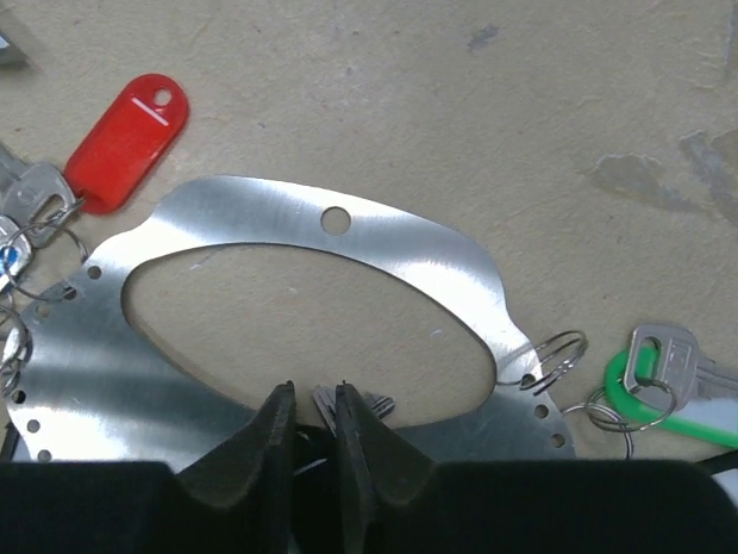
### From this photo, how wide is the red tag?
2.2 cm.

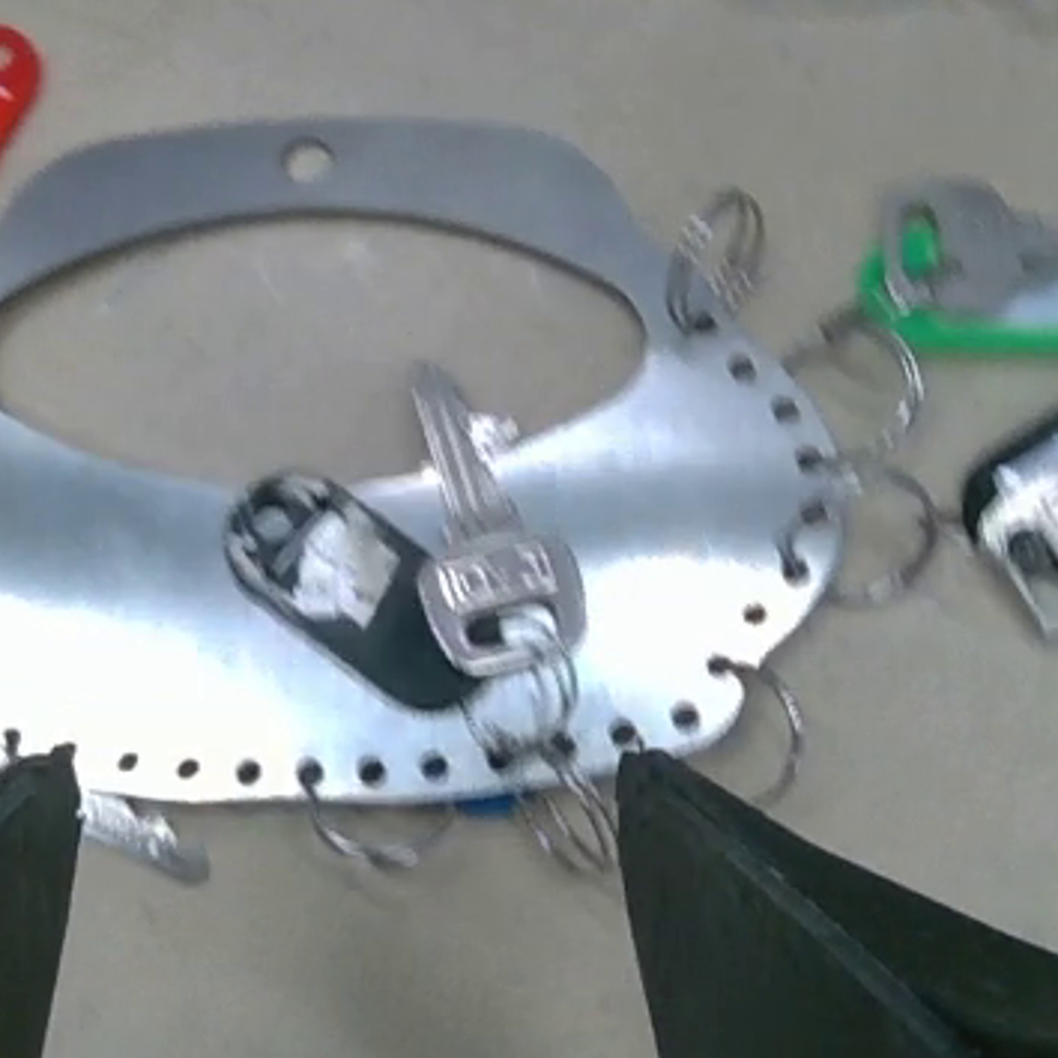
### From this photo, how wide is the black-tagged key at (327, 560)?
2.2 cm.

